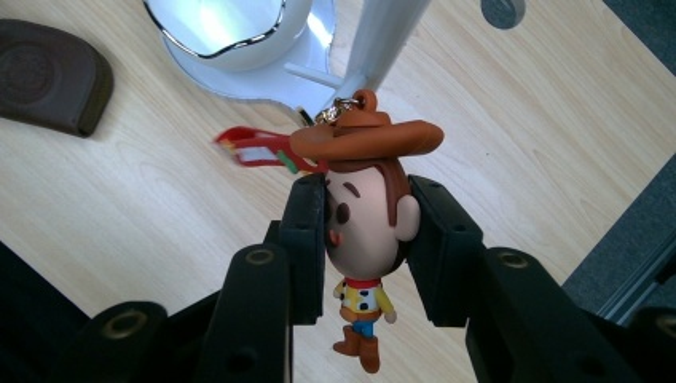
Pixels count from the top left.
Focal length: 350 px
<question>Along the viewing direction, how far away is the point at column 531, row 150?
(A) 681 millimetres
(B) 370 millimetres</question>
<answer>B</answer>
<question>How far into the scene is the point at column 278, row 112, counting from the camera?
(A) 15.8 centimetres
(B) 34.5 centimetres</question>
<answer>B</answer>
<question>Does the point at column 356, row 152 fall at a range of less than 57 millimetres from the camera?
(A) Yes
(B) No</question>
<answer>B</answer>
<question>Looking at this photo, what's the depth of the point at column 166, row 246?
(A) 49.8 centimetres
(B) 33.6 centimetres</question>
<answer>B</answer>
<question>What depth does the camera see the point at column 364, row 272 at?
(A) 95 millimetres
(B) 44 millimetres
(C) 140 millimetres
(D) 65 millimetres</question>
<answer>A</answer>
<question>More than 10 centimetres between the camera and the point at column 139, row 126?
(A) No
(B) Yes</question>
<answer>B</answer>
